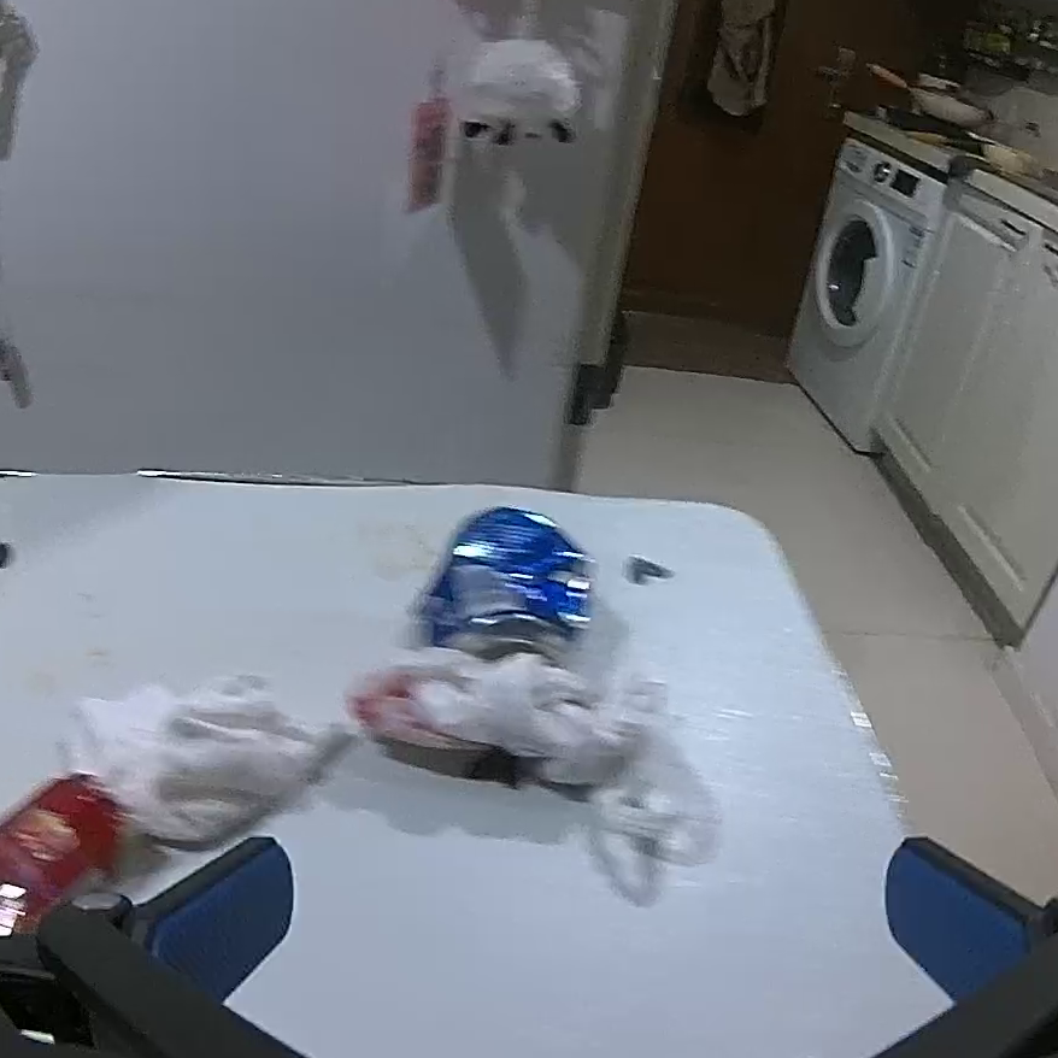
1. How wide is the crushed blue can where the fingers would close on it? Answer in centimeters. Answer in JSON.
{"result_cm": 8.1}
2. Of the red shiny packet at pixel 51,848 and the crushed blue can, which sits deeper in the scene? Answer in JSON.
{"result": "crushed blue can"}
